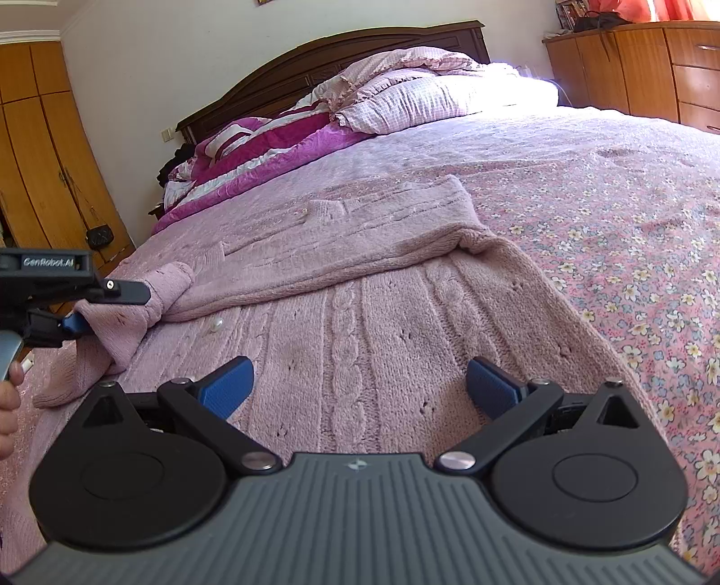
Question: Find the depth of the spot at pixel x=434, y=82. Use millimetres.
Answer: roughly 1141 millimetres

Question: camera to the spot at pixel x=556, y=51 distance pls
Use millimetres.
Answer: roughly 1566 millimetres

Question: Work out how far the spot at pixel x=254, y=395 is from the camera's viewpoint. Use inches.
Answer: roughly 7.0 inches

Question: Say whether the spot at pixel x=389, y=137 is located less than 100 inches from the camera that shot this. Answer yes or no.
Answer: yes

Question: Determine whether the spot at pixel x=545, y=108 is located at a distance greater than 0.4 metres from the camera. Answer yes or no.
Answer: yes

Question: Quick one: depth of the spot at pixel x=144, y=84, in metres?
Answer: roughly 1.784 metres

